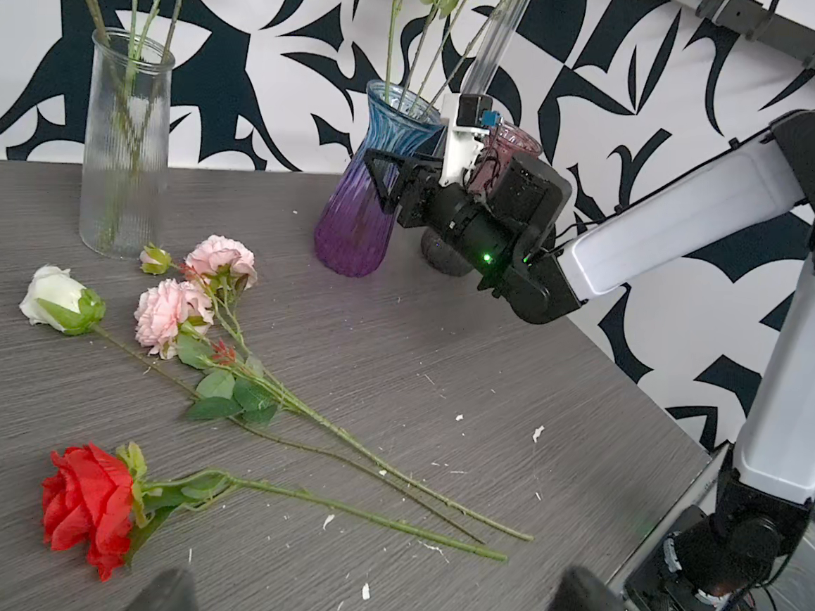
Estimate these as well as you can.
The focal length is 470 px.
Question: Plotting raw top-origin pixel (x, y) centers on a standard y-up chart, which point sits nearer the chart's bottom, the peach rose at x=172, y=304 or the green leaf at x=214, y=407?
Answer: The peach rose.

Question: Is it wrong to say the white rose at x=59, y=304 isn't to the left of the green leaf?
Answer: Yes.

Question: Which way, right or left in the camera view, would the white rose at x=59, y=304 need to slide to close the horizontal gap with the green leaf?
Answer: Right.

